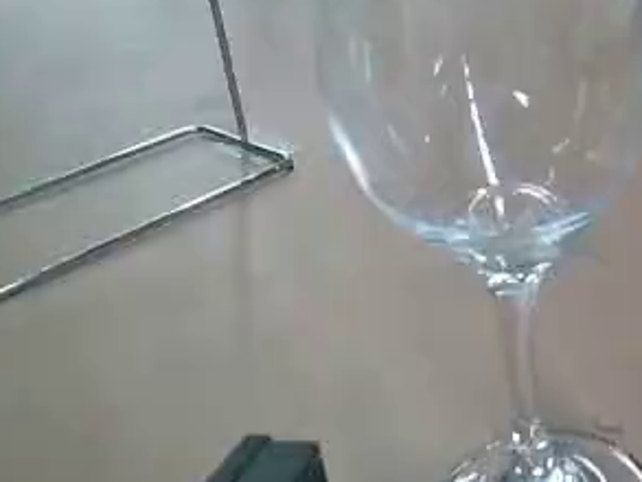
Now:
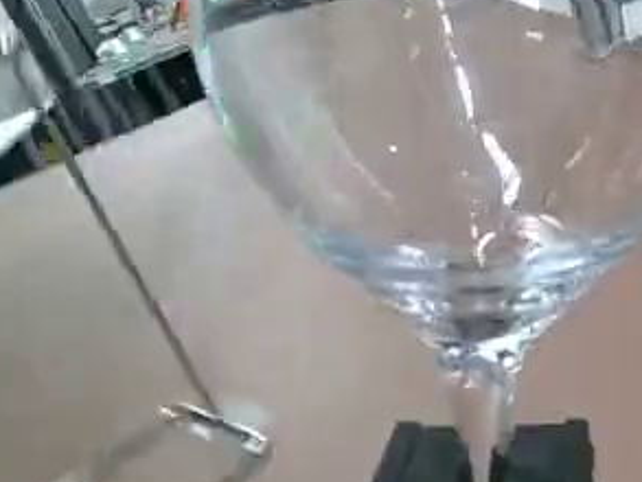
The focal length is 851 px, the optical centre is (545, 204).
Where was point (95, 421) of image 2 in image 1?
[109, 131]
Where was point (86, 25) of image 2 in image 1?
out of view
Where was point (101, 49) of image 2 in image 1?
out of view
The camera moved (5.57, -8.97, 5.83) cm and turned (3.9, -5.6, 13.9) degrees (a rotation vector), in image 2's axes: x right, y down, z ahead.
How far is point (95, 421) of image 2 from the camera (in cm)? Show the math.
Same point in image 1: (109, 131)
Lens distortion: small
Corrected for the turn = (109, 131) rotated by (-3.9, 5.6, -13.9) degrees = (211, 283)
Parallax in y = 283 − 421 = -138 px
Pixels from centre = 283 − 204 = 79 px
Depth = (focal length × move down − pixels from centre × move ahead) / parallax = (851 × (-8.97) − 79 × 5.83) / (-138) = (-7633.47 − 460.57) / (-138) = -8094.04 / (-138) = 58.7 cm
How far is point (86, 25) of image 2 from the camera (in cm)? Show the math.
Same point in image 1: out of view, so can't triangulate
Estimated depth ≈ 493.3 cm
